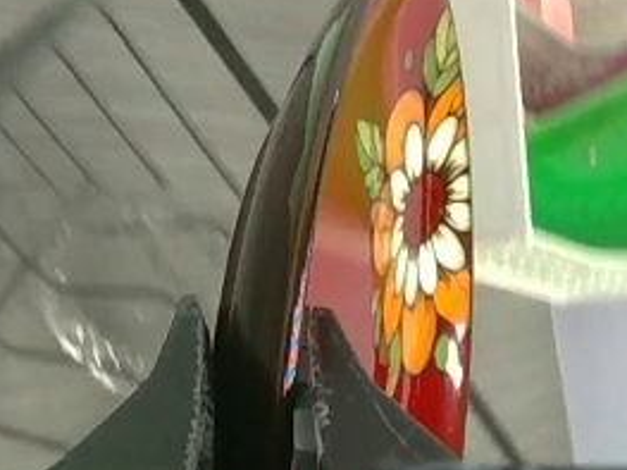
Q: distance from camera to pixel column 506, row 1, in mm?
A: Somewhere near 614 mm.
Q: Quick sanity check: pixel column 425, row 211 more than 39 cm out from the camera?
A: No.
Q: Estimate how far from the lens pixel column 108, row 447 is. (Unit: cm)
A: That's 8.6 cm.
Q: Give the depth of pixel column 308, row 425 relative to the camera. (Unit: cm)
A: Depth: 9.3 cm.
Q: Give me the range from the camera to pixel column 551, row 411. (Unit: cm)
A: It's 77.3 cm away.
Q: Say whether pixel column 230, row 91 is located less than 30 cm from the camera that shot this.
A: No.
